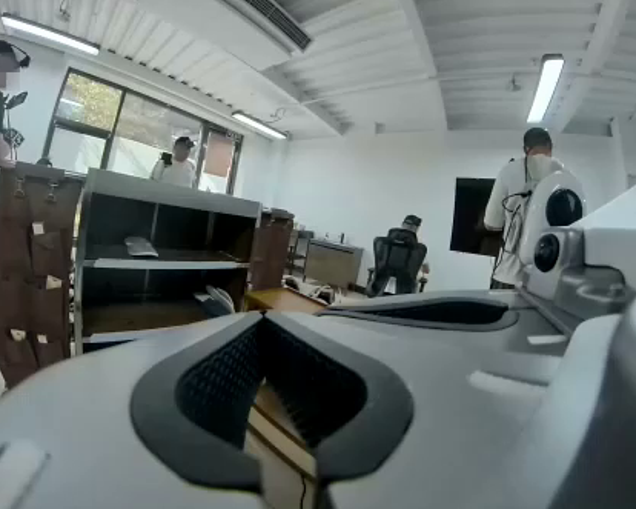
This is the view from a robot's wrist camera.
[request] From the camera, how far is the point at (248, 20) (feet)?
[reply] roughly 4.0 feet
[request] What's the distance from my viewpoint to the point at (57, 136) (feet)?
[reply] roughly 5.1 feet
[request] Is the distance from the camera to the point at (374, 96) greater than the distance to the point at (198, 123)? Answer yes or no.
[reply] no
